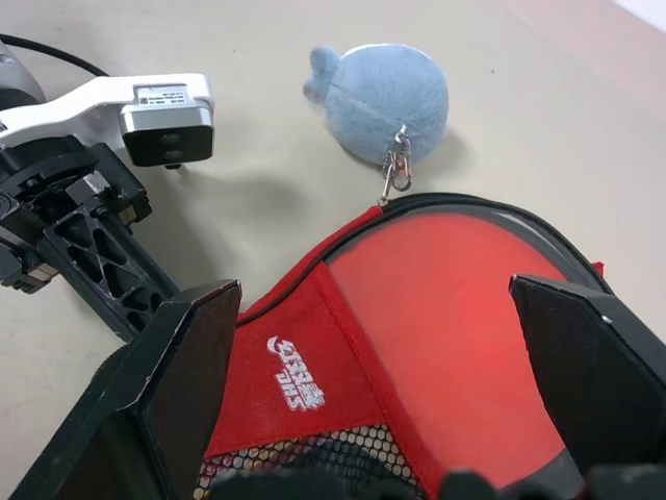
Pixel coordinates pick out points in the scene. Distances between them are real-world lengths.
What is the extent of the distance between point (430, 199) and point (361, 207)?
0.138 ft

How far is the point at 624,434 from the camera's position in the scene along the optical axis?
2.55 inches

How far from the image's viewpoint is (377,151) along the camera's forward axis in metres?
0.24

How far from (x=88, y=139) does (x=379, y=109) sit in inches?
5.54

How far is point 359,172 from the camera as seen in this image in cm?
26.9

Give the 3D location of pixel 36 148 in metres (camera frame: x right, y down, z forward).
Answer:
(-0.104, -0.036, 0.145)

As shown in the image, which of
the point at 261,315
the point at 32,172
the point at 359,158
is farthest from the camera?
the point at 359,158

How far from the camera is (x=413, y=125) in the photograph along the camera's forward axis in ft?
0.73

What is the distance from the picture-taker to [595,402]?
0.07 metres

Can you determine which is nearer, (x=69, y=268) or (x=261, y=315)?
(x=69, y=268)

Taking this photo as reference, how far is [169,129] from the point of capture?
0.16m

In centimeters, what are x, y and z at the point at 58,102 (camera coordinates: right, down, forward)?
(-10.0, -5.5, 15.1)

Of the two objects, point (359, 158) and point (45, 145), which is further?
point (359, 158)

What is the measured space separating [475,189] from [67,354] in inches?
10.03

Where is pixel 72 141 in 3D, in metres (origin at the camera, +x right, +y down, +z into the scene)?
(-0.096, -0.041, 0.154)

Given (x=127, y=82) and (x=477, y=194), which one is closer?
(x=127, y=82)

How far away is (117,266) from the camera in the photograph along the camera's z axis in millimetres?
139

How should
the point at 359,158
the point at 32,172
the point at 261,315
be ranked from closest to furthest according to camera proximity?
the point at 32,172 < the point at 261,315 < the point at 359,158

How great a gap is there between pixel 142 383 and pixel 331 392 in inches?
5.23

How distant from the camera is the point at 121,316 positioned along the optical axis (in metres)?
0.14

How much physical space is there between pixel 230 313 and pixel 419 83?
17.6 cm

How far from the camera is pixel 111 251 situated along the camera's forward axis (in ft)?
0.46

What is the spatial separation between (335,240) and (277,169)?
0.223ft
